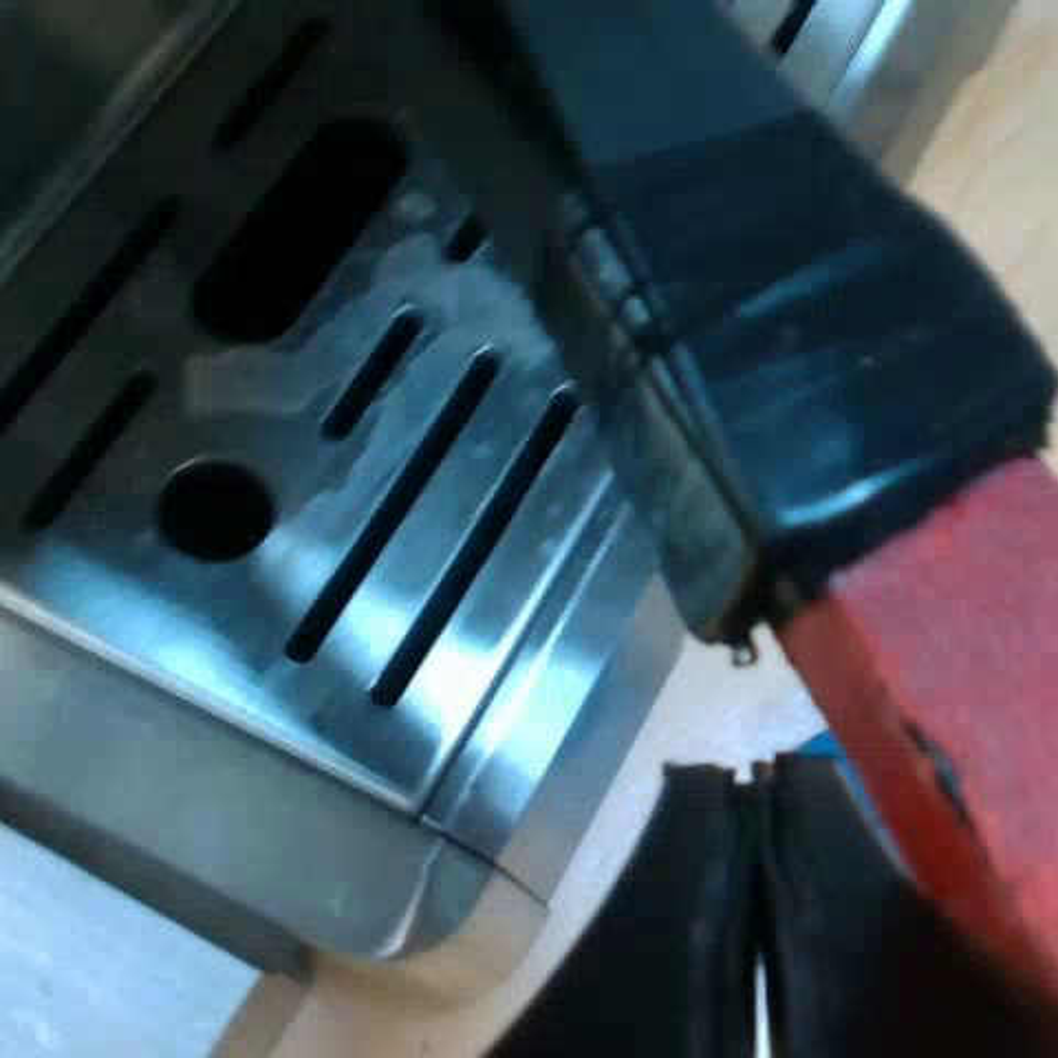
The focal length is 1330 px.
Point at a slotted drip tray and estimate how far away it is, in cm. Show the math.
Position in the image: (311, 483)
Edge pixels: (80, 198), (554, 608)
Size in pixels = √((554 - 80)² + (608 - 198)²) = 627 px
Real size ≈ 11.0 cm
Depth = focal length × real size / size in pixels = 1330 × 11.0 / 627 = 23.3 cm
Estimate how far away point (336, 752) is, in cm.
21.0
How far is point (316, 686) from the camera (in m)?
0.21
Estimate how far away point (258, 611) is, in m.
0.21
